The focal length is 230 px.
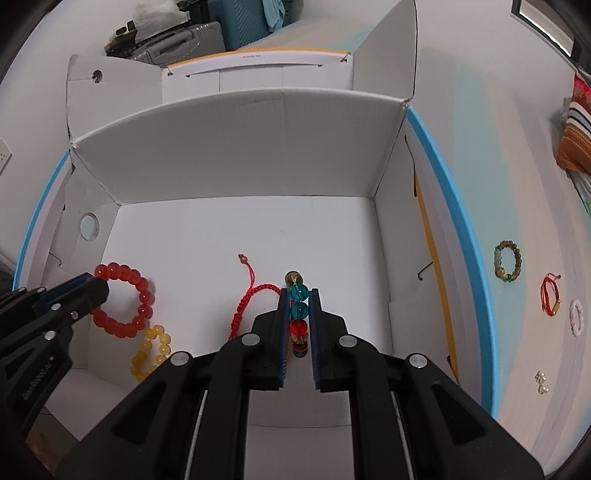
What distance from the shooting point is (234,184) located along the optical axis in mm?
220

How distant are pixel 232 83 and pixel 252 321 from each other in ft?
1.195

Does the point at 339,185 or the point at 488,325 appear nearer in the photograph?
the point at 488,325

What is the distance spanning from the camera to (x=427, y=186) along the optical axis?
12.3 cm

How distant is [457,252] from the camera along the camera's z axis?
0.308ft

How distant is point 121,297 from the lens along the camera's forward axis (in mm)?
182

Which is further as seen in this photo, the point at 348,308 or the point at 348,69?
the point at 348,69

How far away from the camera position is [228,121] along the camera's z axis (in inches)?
6.11

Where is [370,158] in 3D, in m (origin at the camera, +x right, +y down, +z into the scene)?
(0.062, -0.074, 0.188)

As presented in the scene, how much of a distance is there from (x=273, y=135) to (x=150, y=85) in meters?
0.310

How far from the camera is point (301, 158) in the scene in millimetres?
192

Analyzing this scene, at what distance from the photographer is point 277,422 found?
0.459 ft

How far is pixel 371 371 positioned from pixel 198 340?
0.532 feet

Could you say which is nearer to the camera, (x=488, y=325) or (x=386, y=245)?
(x=488, y=325)

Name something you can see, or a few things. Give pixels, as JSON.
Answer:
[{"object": "yellow bead bracelet", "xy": [151, 353]}, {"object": "green bead bracelet", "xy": [508, 260]}, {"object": "white bracelet", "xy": [576, 318]}]

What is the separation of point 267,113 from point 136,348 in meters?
0.242

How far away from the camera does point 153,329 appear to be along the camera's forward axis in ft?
0.548

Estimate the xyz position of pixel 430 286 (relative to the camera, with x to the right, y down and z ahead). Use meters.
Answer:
(0.078, 0.028, 0.121)
